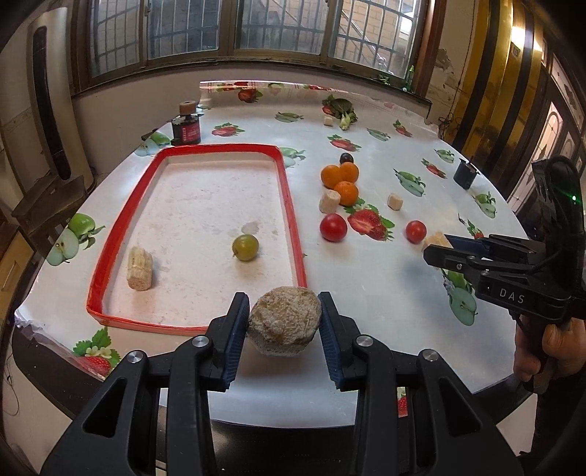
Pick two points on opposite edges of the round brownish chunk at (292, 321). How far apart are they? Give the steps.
True size: about 3.2 cm
Edges: (248, 318), (318, 324)
Size in the image = sqrt((318 - 248)^2 + (324 - 318)^2) = 70 px
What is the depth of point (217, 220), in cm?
26.5
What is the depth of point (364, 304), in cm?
21.1
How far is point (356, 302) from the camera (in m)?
0.21
